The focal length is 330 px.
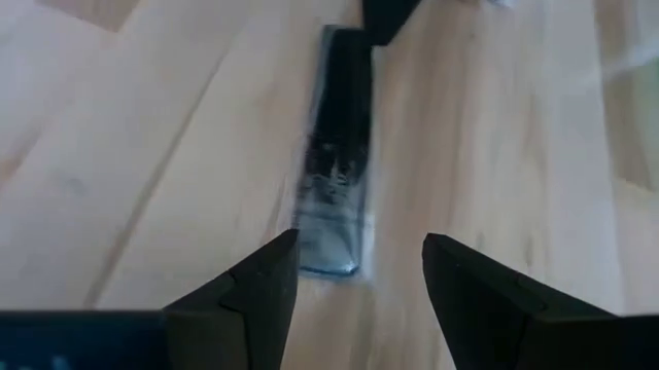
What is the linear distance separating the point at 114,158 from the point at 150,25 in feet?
0.221

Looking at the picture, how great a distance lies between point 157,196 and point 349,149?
0.269 ft

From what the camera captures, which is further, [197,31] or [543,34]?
[543,34]

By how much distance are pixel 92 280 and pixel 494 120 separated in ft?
0.650

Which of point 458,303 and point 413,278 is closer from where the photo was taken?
point 458,303

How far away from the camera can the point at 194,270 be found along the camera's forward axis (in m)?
0.119

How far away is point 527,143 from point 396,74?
3.25 inches

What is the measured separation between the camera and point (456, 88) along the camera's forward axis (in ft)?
0.607

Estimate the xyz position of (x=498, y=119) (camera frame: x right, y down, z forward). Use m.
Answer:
(0.094, -0.037, 0.185)

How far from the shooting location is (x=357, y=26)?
0.183m

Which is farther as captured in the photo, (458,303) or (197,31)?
(197,31)

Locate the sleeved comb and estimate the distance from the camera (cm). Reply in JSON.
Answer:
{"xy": [338, 154], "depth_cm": 15.1}

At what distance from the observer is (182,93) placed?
14.2cm

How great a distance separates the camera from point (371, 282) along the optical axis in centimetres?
13.4

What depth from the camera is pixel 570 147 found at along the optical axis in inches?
7.57

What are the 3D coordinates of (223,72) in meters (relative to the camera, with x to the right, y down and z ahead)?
(-0.048, -0.052, 0.151)

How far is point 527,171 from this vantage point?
0.177 metres

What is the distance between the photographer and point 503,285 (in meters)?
0.068
